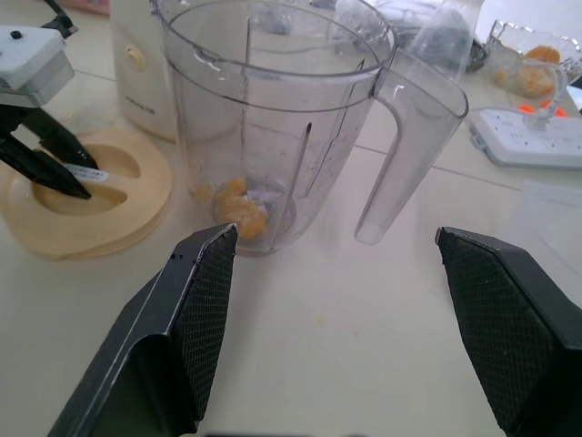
1. What's the distance from my viewpoint to point [286, 240] (mm)? Reply in plain English.
Roughly 280 mm from the viewpoint.
2. What's the distance from my viewpoint to point [522, 383] (mm)? Reply in plain English.
Roughly 62 mm from the viewpoint.
3. What's the distance from my viewpoint to point [125, 107] (mm)? Reply in plain English.
Roughly 329 mm from the viewpoint.
4. What's the distance from my viewpoint to point [114, 28] (mm)? Reply in plain English.
Roughly 286 mm from the viewpoint.
5. What's the distance from my viewpoint to point [564, 55] (mm)? Reply in plain English.
Roughly 558 mm from the viewpoint.
